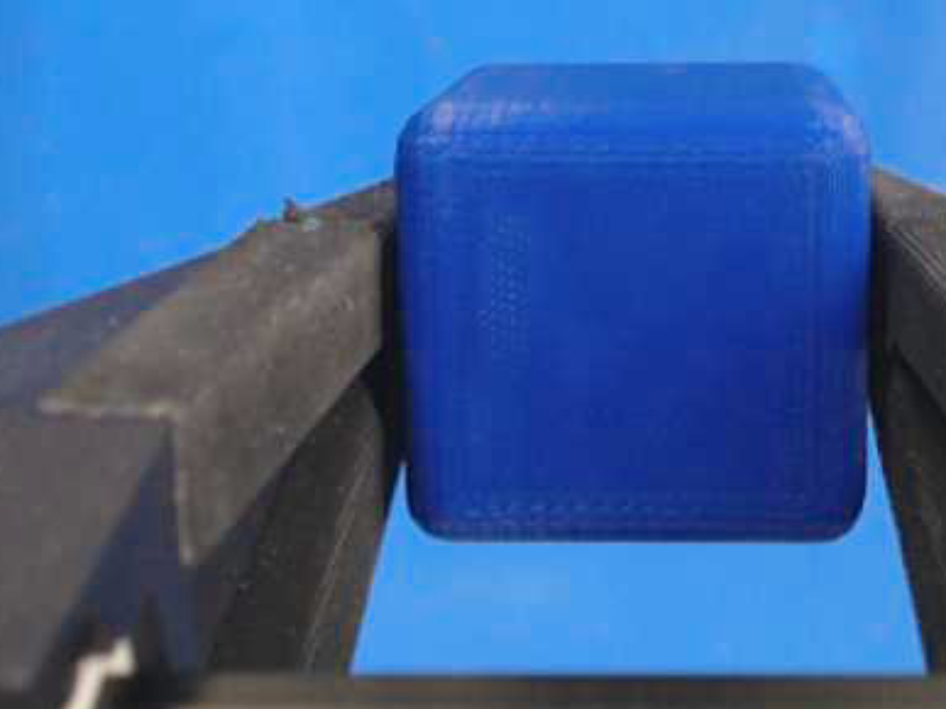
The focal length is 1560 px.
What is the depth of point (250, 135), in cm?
37.2
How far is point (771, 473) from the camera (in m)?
0.14
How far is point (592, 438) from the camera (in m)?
0.14
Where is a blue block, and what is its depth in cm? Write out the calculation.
Position in the image: (634, 301)
Edge pixels: (402, 303), (866, 303)
Size in pixels = 866 - 402 = 464 px
Actual size ≈ 4.1 cm
Depth = focal length · actual size / size in pixels = 1560 · 4.1 / 464 = 13.8 cm
